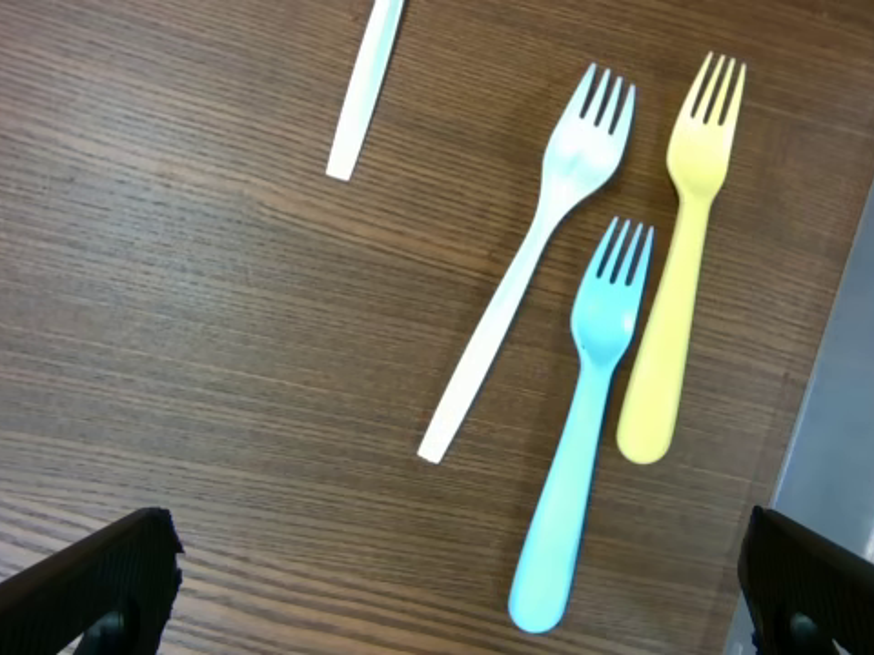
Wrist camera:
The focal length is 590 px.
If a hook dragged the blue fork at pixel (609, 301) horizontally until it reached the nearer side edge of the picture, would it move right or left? Right
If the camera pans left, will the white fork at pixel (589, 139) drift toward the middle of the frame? No
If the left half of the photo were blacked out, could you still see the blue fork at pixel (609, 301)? Yes
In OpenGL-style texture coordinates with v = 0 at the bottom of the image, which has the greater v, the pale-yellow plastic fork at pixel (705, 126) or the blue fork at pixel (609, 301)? The pale-yellow plastic fork
